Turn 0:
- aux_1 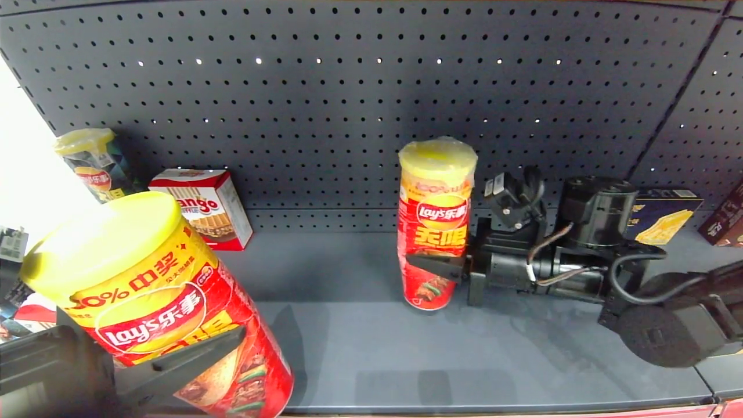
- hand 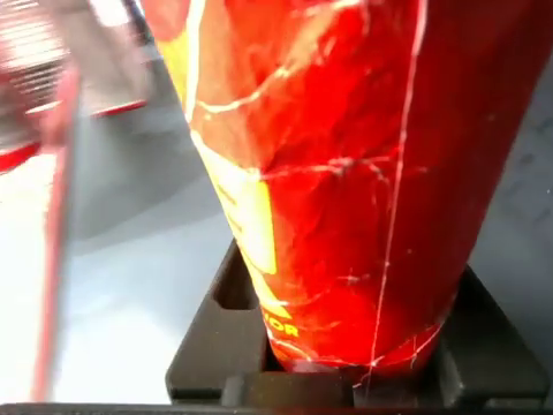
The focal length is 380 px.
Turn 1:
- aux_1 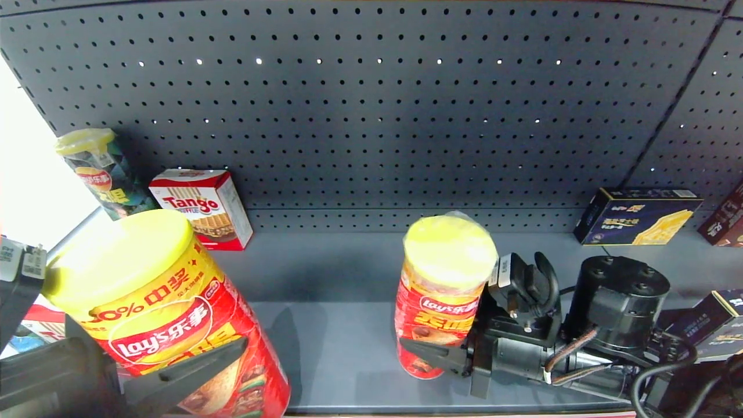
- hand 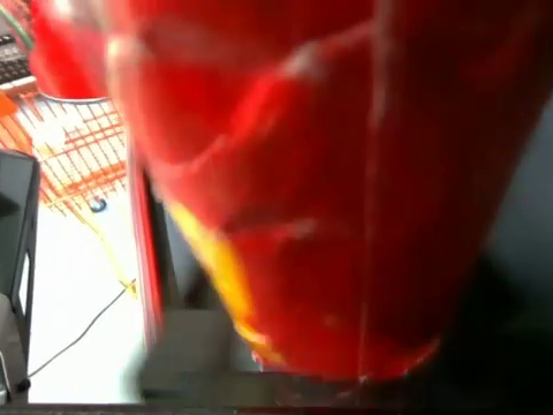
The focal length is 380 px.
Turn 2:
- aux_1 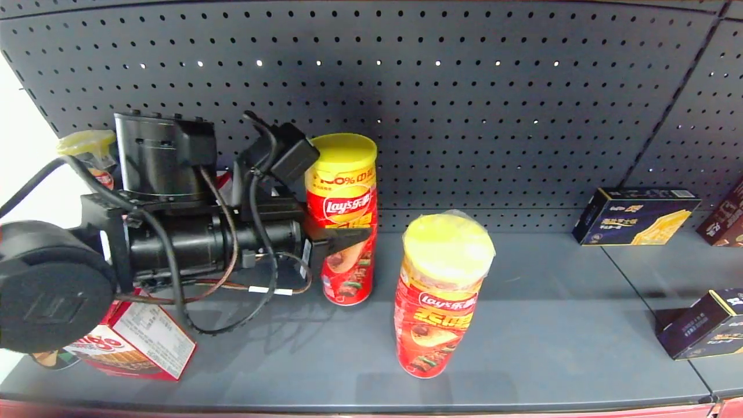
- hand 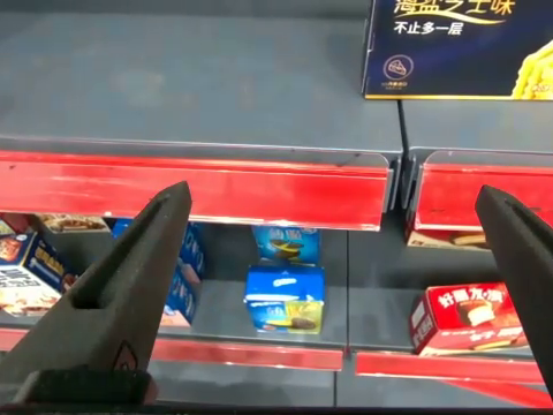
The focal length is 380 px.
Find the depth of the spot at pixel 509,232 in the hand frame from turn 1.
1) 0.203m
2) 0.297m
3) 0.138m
1
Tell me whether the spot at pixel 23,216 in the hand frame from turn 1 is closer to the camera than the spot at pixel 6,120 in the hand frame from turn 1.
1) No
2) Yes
2
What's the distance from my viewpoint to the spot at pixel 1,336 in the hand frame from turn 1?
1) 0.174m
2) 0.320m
2
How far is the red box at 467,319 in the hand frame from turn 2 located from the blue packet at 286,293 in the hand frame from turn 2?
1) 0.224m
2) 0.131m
1
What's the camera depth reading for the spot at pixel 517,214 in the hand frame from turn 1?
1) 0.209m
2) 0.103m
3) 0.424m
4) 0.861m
1
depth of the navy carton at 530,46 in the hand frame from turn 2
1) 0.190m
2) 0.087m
1
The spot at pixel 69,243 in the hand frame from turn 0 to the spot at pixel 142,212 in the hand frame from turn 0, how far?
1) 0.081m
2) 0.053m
2
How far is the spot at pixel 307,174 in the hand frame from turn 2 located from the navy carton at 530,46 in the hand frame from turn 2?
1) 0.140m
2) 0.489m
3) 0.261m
1
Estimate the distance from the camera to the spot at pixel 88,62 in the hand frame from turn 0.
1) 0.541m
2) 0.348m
2
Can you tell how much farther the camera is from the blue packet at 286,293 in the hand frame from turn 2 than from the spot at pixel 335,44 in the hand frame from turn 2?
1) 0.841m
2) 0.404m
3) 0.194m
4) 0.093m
3
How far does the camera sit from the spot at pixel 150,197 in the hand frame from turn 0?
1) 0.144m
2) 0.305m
2
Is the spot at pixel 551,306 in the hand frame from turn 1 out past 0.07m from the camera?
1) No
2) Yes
2
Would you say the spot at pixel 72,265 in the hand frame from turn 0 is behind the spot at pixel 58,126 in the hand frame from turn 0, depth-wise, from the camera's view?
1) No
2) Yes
1
